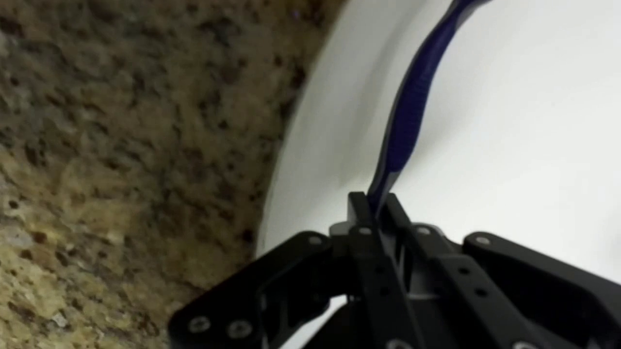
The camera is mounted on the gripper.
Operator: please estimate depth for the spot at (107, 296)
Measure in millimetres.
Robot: Approx. 144 millimetres.
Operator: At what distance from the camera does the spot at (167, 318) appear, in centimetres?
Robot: Approx. 14.5 centimetres.
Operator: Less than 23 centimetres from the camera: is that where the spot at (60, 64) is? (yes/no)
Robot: Yes.
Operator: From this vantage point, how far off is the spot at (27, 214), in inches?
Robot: Approx. 5.2 inches.
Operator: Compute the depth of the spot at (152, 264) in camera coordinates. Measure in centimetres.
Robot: Approx. 13.5 centimetres.
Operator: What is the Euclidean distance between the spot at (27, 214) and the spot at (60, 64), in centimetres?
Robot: Approx. 6.2 centimetres.
